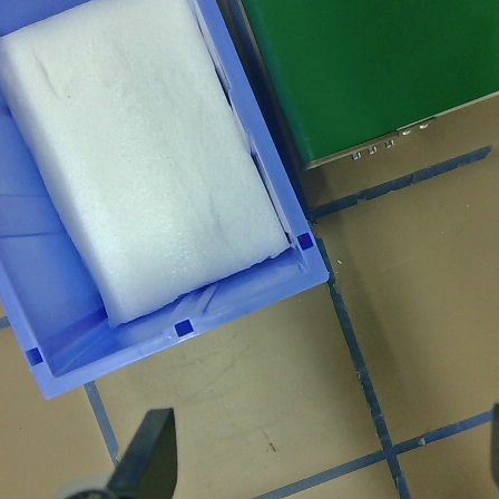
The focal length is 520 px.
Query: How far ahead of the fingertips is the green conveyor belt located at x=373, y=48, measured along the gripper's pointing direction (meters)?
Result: 0.258 meters forward.
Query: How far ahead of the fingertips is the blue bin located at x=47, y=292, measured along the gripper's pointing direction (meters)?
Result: 0.206 meters forward.
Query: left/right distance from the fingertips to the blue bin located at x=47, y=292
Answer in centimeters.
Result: 18.5 centimeters to the left to line up with the blue bin located at x=47, y=292.
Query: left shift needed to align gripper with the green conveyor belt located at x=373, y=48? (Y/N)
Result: N.
